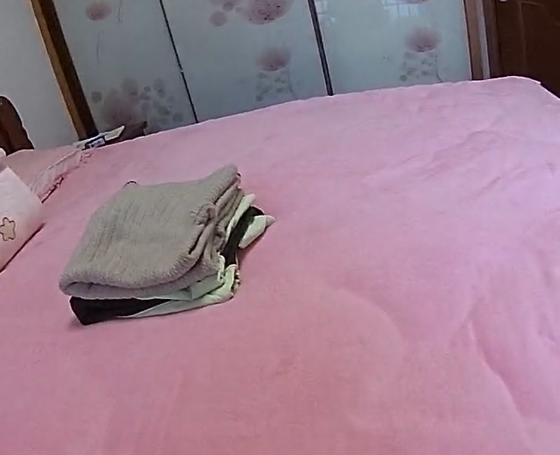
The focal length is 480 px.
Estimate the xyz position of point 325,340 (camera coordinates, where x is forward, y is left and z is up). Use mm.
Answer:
(512, -50, -125)

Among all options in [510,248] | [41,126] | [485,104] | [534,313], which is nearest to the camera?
[534,313]

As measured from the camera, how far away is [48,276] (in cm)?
90.8

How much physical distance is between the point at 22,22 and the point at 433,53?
2054mm

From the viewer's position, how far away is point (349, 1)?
2056mm

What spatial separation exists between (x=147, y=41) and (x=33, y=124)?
0.698 metres

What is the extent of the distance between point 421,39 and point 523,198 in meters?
1.645

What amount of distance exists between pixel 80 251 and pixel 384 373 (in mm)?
496

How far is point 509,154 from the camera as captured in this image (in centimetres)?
89.0

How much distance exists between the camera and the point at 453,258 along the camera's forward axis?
601 mm

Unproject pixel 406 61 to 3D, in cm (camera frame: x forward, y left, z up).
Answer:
(215.1, -57.8, 83.1)

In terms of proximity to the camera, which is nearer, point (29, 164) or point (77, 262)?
point (77, 262)

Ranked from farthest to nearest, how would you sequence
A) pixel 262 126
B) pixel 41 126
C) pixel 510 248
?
pixel 41 126 > pixel 262 126 > pixel 510 248

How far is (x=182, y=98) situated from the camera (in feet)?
7.934

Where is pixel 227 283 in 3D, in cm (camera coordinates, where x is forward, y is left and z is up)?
(64.9, 7.3, -7.6)

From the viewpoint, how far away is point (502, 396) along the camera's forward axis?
38.3cm

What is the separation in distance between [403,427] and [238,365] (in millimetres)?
202

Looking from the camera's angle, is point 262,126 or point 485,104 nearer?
point 485,104

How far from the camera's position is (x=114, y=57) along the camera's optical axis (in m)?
2.351

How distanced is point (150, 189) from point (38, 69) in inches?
75.52

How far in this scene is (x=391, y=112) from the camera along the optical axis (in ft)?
4.329

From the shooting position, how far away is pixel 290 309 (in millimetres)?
577
